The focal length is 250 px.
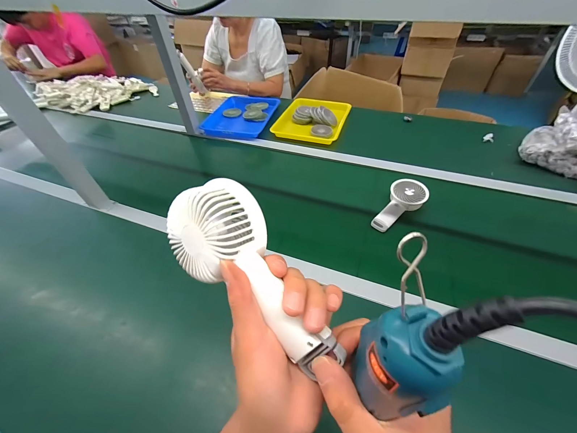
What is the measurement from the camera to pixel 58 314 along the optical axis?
19.32 inches

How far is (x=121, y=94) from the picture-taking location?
4.009ft

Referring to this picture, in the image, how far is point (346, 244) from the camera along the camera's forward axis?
56.8 cm

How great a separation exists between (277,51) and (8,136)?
1.26 metres

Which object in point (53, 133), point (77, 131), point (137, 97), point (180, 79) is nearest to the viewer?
point (53, 133)

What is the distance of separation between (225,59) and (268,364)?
4.861ft

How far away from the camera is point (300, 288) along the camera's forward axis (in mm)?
171

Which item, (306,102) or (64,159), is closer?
(64,159)

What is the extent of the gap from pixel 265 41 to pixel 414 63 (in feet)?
5.02

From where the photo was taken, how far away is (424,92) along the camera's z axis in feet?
6.94

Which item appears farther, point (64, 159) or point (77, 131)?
point (77, 131)

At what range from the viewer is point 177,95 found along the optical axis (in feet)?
2.79

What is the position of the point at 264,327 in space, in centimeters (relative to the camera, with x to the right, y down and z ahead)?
(-1.7, 7.9, 17.6)

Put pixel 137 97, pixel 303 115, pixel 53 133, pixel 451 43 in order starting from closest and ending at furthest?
1. pixel 53 133
2. pixel 303 115
3. pixel 137 97
4. pixel 451 43

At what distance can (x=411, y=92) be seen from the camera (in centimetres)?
217.8

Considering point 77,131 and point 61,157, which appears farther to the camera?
point 77,131

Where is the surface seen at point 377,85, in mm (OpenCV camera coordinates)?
(470, -692, 1295)

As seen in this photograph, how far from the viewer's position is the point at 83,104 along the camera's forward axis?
117.3 cm

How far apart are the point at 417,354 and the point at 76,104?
1.63 m

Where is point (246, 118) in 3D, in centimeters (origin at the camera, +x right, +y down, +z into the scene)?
(-17.2, -40.1, 100.9)

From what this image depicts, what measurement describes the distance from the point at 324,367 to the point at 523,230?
82.1cm

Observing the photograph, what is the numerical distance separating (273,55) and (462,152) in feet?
2.95

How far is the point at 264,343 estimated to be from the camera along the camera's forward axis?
169mm
